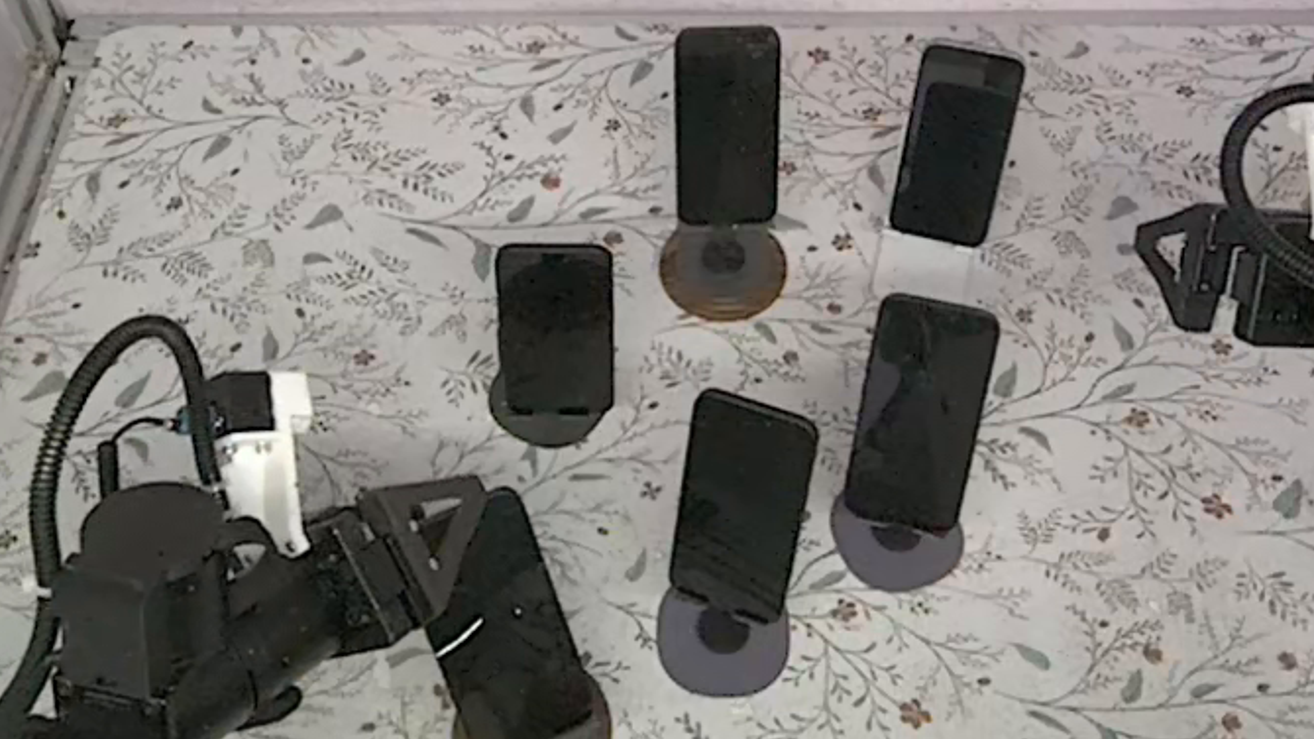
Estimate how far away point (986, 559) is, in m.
0.938
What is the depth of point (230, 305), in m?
1.060
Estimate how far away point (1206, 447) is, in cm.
98.8
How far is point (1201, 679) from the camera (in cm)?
89.1
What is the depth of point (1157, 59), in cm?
121.8
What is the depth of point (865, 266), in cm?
108.2
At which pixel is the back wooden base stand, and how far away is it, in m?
(715, 272), 1.074 m
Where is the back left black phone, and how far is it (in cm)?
(727, 97), 97.6 cm
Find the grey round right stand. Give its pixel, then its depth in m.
(886, 553), 0.937 m
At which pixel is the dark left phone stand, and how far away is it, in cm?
(533, 407), 96.1 cm
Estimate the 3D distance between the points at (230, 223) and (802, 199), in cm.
43.5
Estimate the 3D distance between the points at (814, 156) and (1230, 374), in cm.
34.4
